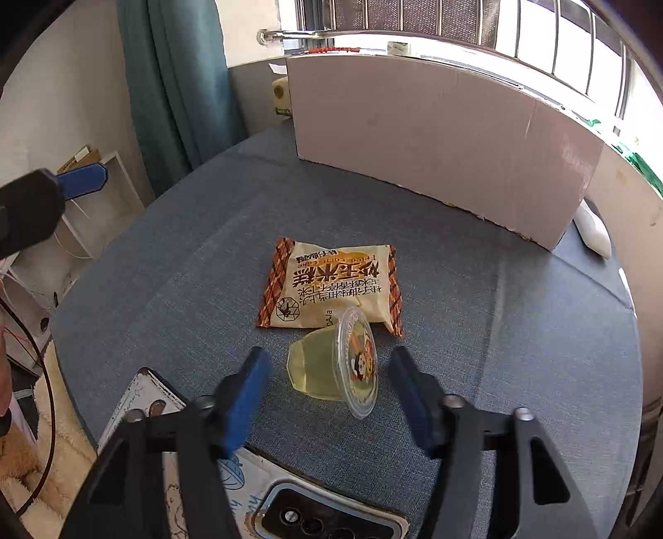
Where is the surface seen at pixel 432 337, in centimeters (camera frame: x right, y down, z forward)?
(5.8, 2.8, 13.1)

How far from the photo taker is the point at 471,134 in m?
0.14

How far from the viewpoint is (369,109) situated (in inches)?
6.89

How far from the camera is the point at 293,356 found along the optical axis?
0.11 metres

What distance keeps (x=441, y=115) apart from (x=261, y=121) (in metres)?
0.57

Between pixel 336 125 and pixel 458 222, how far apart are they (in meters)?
0.14

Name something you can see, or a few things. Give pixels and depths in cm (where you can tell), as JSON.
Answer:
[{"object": "yellow jelly cup", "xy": [332, 369]}, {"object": "box", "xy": [448, 141], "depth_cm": 16.1}, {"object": "phone", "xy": [332, 518]}]

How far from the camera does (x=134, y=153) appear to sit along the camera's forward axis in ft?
2.07

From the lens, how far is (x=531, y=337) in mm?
123

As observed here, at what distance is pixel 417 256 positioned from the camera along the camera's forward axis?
166 millimetres

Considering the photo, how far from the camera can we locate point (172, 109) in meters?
0.44

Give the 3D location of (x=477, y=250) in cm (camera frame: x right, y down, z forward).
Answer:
(11.4, -2.7, 16.8)

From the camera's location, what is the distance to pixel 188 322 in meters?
0.14

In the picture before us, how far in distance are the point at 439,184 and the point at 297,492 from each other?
0.23 meters

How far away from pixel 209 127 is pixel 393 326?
0.64m

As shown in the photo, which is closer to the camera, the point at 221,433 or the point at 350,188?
the point at 221,433

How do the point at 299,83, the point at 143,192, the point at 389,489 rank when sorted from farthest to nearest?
the point at 143,192
the point at 299,83
the point at 389,489

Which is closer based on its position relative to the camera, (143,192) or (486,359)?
(486,359)
